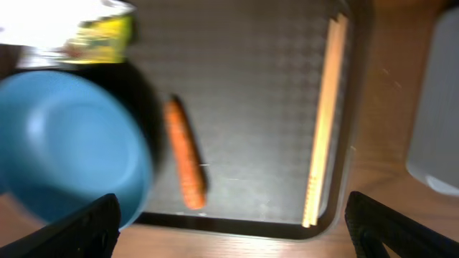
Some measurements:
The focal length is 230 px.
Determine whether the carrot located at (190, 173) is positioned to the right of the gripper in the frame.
No.
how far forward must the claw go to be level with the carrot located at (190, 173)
6.1in.
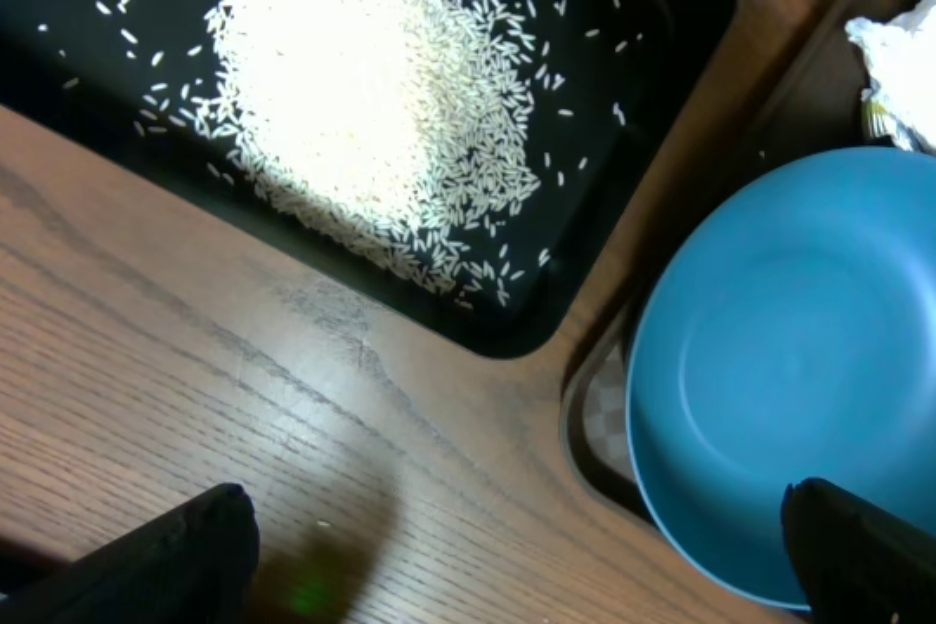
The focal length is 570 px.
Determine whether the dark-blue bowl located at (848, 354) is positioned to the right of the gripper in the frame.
Yes.
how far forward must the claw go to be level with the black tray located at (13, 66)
6.6in.
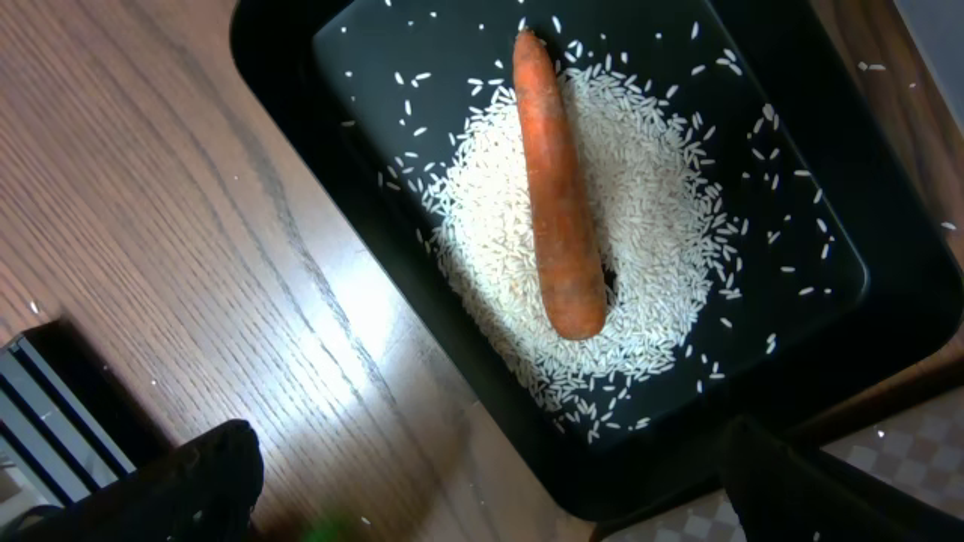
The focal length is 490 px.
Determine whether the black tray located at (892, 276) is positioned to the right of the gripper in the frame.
Yes.
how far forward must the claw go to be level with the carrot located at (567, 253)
4.8in.
